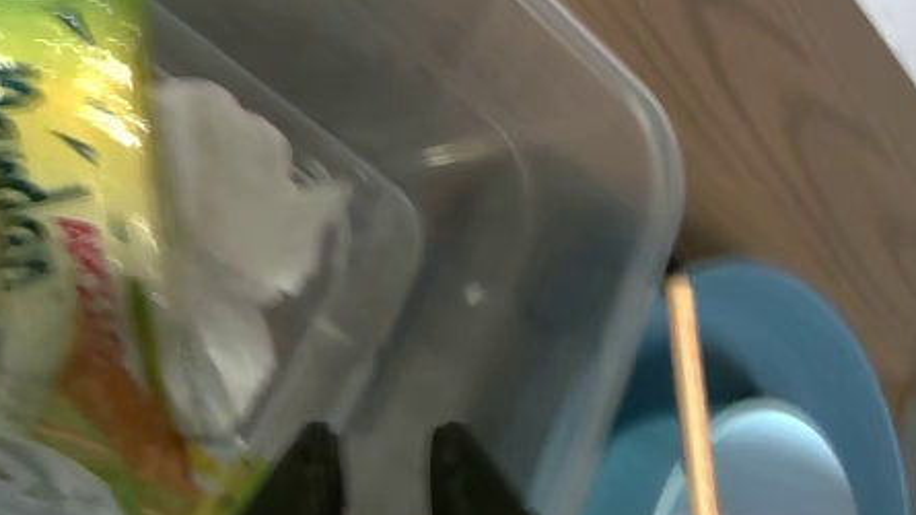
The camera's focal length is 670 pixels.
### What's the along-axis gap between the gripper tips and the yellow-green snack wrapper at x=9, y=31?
That'd be 4.4 cm.

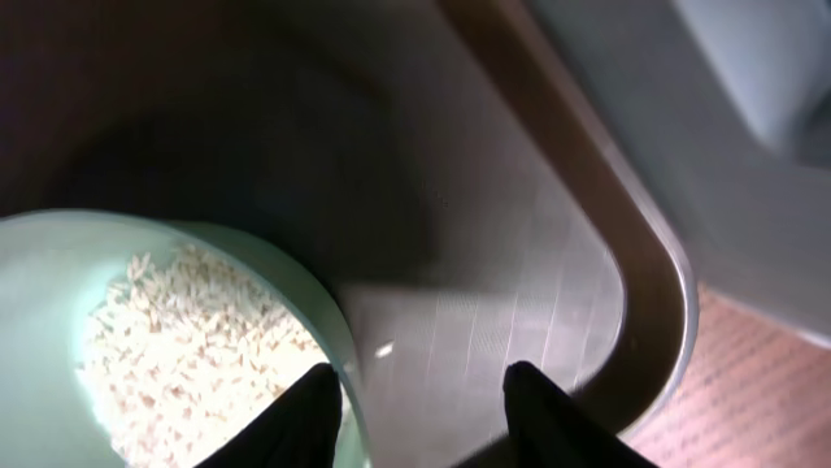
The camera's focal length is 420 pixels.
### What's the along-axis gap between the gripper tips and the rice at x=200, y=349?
That'd be 3.7 cm.

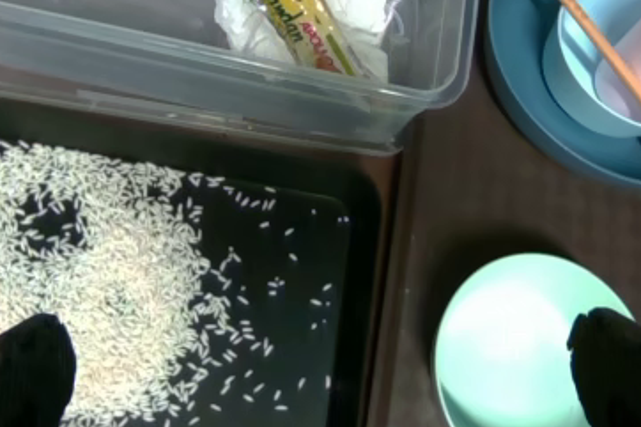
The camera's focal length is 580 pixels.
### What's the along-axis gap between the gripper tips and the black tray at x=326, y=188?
That'd be 23.6 cm.

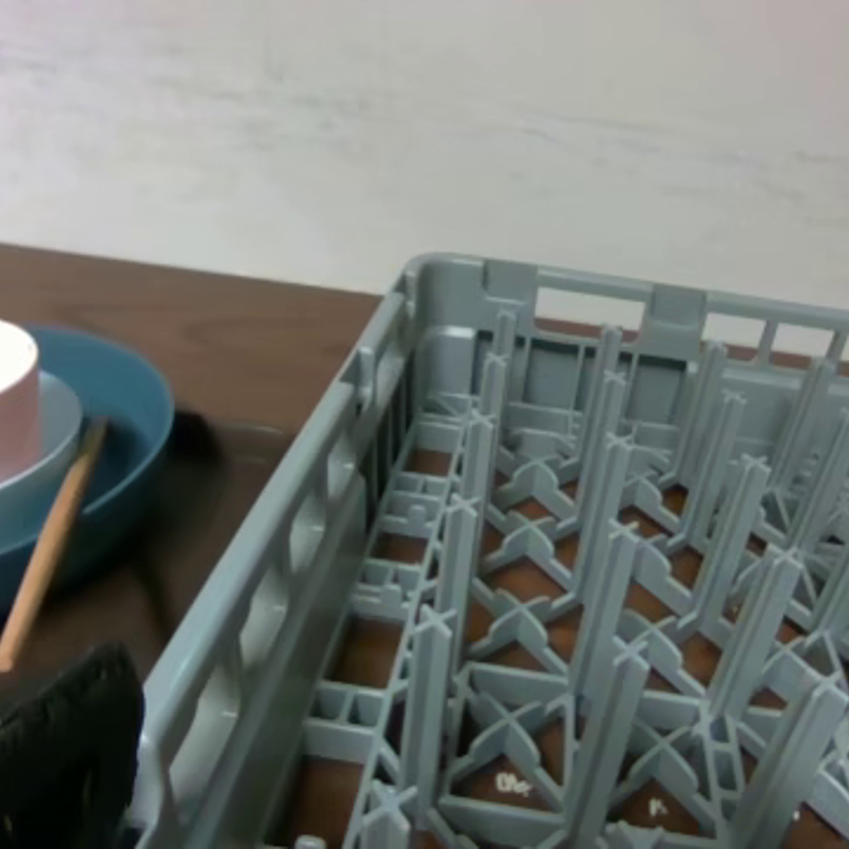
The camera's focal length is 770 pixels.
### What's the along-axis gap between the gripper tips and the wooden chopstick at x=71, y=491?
That'd be 17.6 cm.

